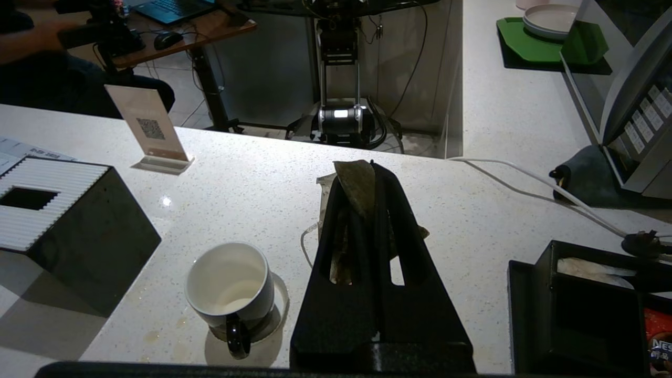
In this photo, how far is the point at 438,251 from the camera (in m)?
0.479

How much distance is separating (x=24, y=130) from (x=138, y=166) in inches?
14.69

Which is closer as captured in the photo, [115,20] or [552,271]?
[552,271]

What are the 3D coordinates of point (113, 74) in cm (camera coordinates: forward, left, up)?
(125.9, 84.2, 45.1)

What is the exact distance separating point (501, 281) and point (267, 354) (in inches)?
12.22

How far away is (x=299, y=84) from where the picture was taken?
179.2 centimetres

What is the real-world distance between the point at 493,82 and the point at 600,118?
0.865ft

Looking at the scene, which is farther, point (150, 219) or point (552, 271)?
point (150, 219)

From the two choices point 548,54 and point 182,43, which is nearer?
point 548,54

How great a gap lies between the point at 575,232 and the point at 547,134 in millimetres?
243

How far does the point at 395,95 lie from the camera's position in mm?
1758

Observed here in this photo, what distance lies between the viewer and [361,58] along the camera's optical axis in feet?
5.388

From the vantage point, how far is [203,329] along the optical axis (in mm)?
425

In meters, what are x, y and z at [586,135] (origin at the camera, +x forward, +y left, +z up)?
(0.636, -0.480, 0.113)

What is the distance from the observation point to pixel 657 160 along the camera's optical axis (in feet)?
1.466

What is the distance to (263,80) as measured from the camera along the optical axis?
1.816 meters

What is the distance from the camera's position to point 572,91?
2.428 ft

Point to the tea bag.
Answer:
[356,184]
